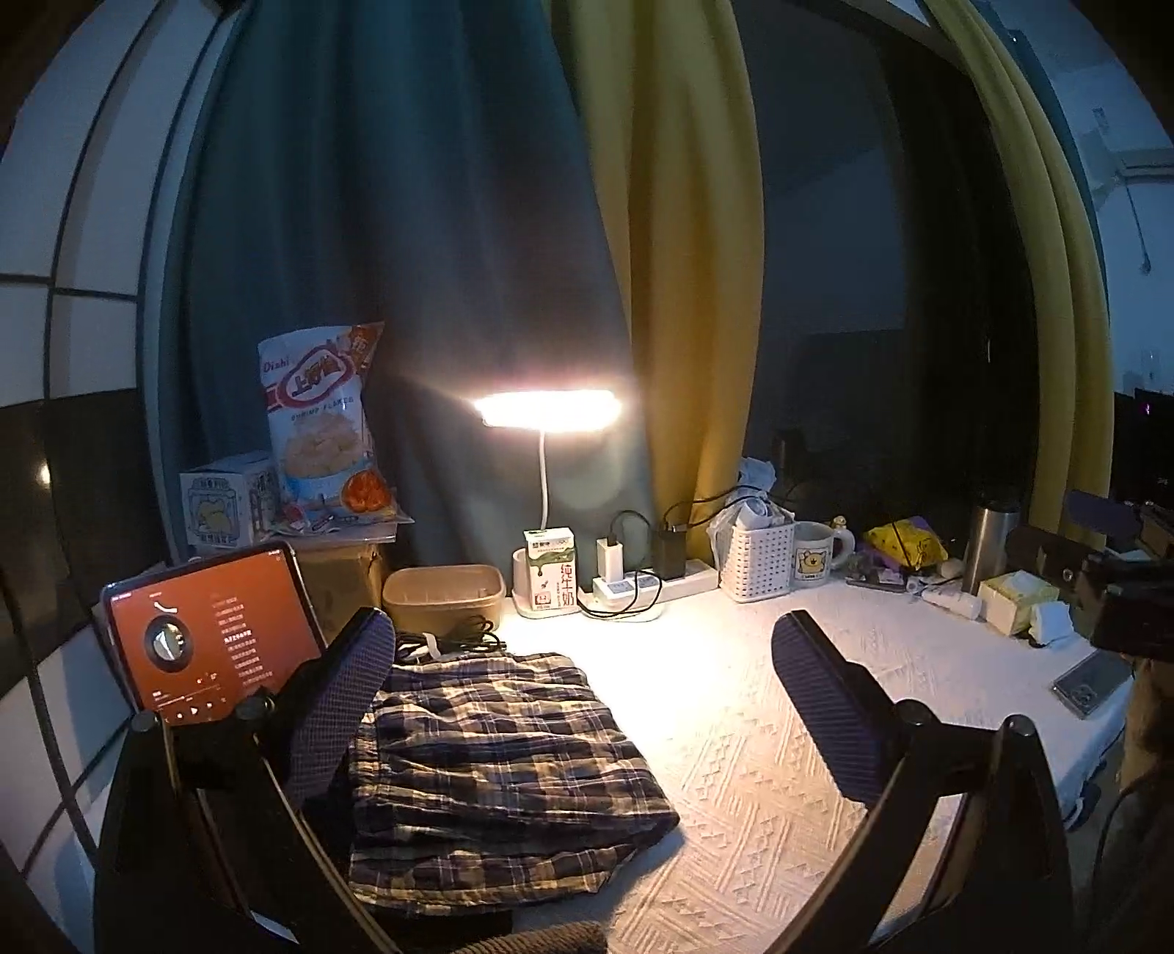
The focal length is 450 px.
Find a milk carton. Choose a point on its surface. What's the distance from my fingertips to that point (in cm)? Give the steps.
Where the fingertips would meet: pixel (581, 602), depth ~ 13.1 cm
Milk carton: pixel (551, 580), depth ~ 61.2 cm
Ahead = object depth - fingertip depth = 61.2 - 13.1 = 48.1 cm
Right of the fingertips ~ -4.2 cm
Down from the fingertips ~ 9.7 cm
Distance = sqrt(ahead**2 + right**2 + down**2) = sqrt(48.1**2 + (-4.2)**2 + 9.7**2) = 49.2 cm
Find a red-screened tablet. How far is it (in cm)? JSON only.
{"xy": [213, 639], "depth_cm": 32.0}
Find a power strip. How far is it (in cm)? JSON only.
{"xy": [646, 584], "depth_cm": 65.1}
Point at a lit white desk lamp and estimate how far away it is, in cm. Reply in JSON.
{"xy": [547, 412], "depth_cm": 51.8}
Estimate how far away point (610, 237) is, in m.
0.519
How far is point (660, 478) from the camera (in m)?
0.666
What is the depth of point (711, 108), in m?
0.445
